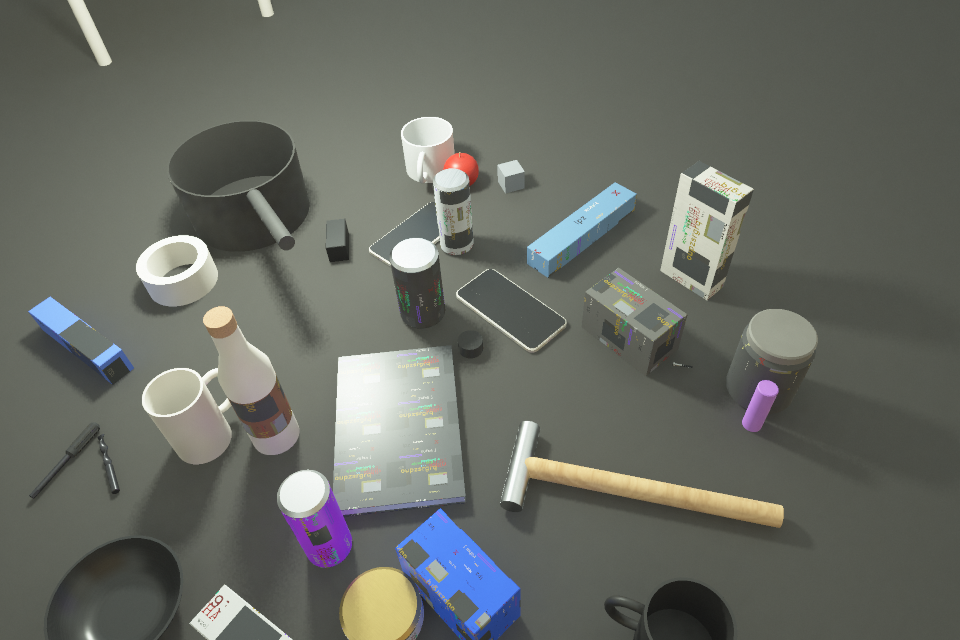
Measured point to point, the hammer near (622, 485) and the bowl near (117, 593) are 58cm apart.
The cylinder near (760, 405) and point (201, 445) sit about 67cm from each other.
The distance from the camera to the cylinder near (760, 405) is 84cm.
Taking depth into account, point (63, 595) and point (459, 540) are 43cm apart.
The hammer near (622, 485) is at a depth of 81cm.
